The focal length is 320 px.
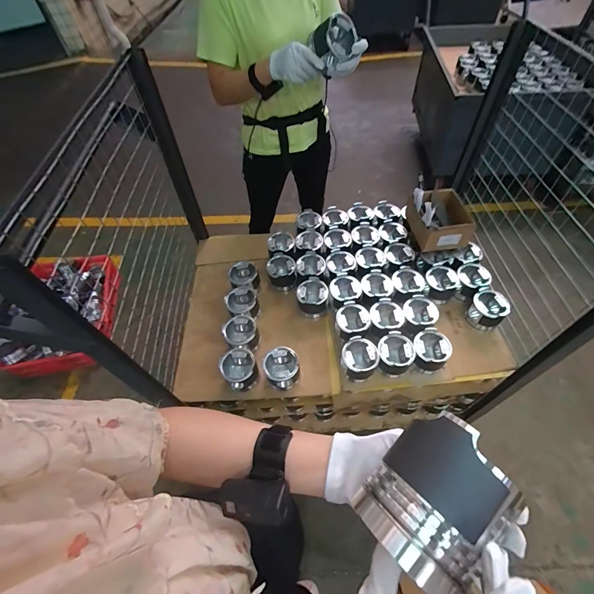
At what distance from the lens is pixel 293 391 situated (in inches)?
37.17

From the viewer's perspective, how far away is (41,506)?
19.0 cm

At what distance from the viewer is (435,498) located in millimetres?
247

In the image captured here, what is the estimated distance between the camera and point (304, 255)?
3.637 ft

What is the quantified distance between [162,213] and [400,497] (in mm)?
988

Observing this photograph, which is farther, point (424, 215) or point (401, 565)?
point (424, 215)

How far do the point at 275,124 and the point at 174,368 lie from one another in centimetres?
87.2

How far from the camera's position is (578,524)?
3.852 ft

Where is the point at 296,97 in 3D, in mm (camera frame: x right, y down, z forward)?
(-3, -610, 992)

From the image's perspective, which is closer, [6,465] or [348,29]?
[6,465]

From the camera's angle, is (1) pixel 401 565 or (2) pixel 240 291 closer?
(1) pixel 401 565

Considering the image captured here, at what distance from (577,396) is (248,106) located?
1783 mm

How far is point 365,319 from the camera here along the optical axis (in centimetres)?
94.8

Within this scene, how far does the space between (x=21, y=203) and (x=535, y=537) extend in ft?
5.831

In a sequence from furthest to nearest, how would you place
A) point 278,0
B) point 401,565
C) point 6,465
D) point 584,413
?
point 584,413 → point 278,0 → point 401,565 → point 6,465

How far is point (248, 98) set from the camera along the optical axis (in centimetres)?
107.3

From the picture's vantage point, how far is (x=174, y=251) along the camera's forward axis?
3.520 feet

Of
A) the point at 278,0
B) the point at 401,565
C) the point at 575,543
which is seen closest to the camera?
the point at 401,565

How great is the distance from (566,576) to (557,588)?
2.03 inches

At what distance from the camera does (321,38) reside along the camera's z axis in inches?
31.61

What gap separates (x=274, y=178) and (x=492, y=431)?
4.623ft

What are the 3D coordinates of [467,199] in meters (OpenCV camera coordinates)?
(0.612, -0.349, 1.163)

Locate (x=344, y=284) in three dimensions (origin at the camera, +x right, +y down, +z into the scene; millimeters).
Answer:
(152, -41, 1047)
